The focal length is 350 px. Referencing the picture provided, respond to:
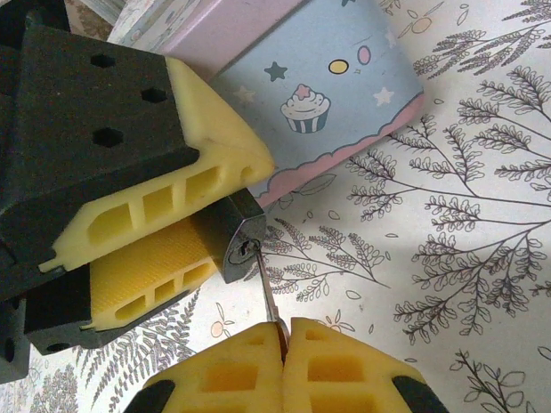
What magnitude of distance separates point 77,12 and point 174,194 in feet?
2.544

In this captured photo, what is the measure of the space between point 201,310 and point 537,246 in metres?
0.151

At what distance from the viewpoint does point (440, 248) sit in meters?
0.121

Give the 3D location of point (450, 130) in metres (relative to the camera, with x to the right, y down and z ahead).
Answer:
(0.069, -0.030, 0.135)

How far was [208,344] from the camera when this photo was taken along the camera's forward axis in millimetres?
173

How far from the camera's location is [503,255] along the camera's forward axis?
0.108 m

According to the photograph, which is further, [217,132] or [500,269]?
[500,269]

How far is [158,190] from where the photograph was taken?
76 mm

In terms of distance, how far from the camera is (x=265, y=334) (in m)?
0.083

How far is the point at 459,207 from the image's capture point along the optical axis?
12.2 cm

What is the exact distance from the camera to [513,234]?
0.108 meters

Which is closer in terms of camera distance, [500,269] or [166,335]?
[500,269]

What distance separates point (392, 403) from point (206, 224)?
7.1 centimetres

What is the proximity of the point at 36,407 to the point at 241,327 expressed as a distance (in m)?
0.213

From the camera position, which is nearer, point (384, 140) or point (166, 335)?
point (384, 140)

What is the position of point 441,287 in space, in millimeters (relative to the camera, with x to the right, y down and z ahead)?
(56, 27, 116)

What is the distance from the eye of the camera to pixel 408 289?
122 millimetres

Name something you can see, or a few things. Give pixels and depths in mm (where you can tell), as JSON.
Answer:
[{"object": "thin metal key", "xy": [268, 304]}, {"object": "floral table", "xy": [471, 262], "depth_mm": 113}, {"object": "pastel tin", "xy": [333, 93], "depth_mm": 120}, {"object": "padlock", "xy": [240, 245], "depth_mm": 100}]
